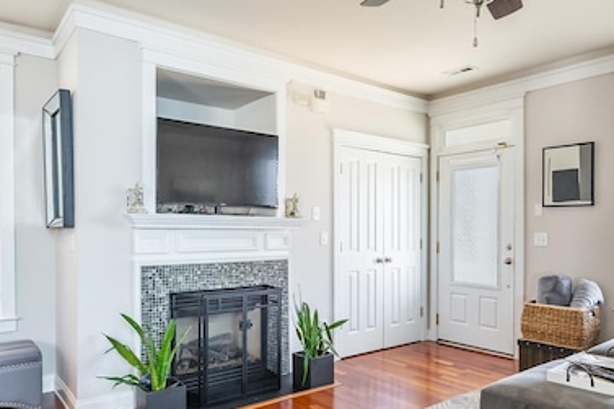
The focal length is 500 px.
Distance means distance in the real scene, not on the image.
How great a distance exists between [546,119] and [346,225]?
204cm

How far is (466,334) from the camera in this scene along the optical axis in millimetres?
4969

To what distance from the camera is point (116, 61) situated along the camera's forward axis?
3.50 m

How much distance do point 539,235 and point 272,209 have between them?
7.96 feet

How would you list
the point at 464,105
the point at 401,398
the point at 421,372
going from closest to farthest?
the point at 401,398, the point at 421,372, the point at 464,105

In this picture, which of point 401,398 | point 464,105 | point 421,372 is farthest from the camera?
point 464,105

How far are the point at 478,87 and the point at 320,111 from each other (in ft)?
5.44

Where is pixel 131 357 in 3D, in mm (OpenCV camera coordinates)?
(-1108, 974, 3115)

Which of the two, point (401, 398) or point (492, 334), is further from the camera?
point (492, 334)

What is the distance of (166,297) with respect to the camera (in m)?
3.52

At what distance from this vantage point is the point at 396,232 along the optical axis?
5.14 metres

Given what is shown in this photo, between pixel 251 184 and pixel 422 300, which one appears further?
pixel 422 300

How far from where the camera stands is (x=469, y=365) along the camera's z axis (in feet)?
14.1

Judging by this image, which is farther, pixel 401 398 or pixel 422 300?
pixel 422 300

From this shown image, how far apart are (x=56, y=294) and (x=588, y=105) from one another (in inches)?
179

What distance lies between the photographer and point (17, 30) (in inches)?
149

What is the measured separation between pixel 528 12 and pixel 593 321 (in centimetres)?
237

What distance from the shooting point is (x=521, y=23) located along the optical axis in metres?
3.59

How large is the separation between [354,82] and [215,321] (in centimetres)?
261

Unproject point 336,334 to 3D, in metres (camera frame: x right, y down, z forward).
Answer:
(0.28, 1.24, 4.61)

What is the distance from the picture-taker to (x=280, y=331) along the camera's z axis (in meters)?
4.00

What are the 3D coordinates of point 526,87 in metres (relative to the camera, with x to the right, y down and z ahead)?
(2.03, -1.07, 4.61)

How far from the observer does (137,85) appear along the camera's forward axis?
3.58m
